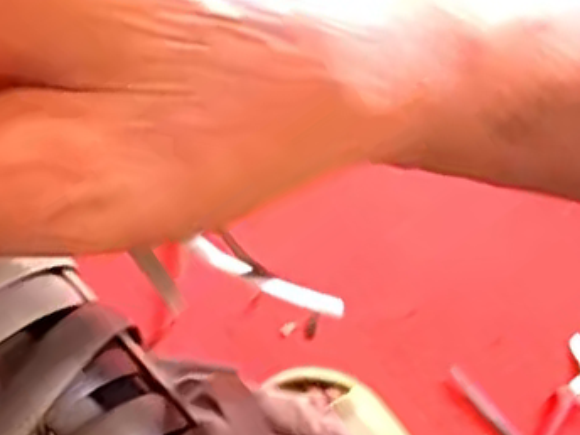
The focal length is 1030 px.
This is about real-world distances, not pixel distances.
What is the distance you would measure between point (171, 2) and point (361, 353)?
794 mm

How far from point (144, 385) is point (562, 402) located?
72.1 cm

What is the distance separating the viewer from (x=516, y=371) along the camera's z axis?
90.2 cm

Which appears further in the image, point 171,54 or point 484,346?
point 484,346

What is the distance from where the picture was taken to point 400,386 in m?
0.91

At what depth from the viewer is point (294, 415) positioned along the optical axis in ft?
1.65

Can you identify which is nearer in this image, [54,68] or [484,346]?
[54,68]

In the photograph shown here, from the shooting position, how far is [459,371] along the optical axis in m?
0.89

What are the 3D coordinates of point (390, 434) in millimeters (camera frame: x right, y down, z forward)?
(84, 181, 853)

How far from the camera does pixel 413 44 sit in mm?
156

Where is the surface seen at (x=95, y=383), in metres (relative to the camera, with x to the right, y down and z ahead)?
(-0.036, 0.031, 0.191)

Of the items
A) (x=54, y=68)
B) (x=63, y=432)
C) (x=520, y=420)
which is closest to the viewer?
(x=54, y=68)

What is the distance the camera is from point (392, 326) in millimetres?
918

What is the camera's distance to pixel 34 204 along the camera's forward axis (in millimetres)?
136

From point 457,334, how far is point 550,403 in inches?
4.04

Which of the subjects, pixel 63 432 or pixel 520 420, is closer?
pixel 63 432

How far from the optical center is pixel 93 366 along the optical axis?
192mm

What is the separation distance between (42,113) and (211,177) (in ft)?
0.08

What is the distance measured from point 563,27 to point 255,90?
2.43 inches

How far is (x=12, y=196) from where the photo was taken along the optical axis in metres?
0.14

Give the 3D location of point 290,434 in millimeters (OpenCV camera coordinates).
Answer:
(0, 106, 500)

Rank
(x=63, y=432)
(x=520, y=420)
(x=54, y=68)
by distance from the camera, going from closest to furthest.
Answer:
1. (x=54, y=68)
2. (x=63, y=432)
3. (x=520, y=420)

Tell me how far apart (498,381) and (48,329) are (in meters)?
0.76
